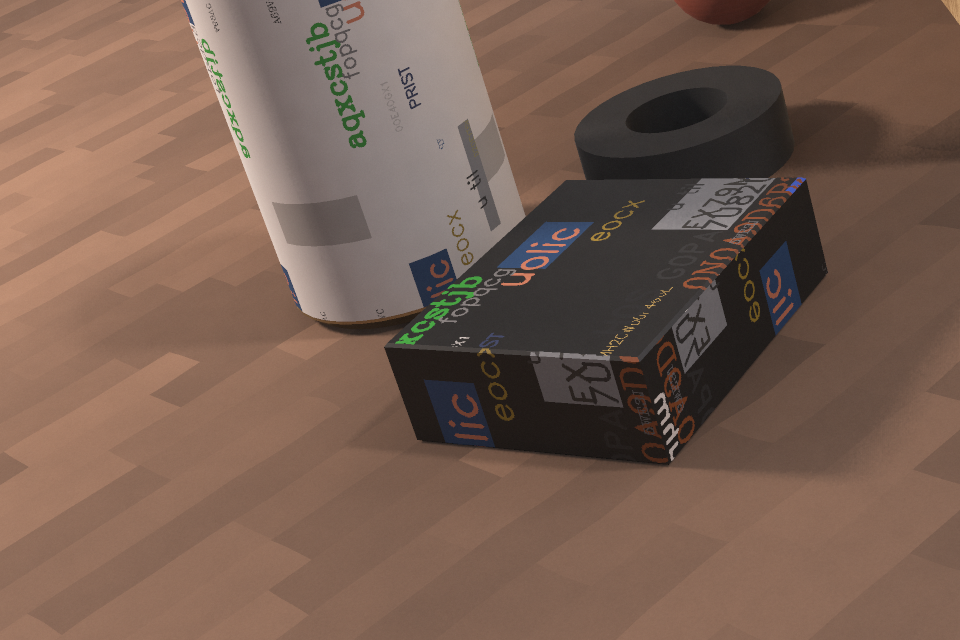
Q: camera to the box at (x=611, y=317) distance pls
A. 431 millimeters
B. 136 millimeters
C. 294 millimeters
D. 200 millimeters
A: A
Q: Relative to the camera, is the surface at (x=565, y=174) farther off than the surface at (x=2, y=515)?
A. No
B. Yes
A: B
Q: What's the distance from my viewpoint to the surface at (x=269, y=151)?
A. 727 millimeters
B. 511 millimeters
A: B
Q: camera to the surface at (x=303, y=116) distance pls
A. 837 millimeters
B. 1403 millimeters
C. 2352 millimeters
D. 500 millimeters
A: D
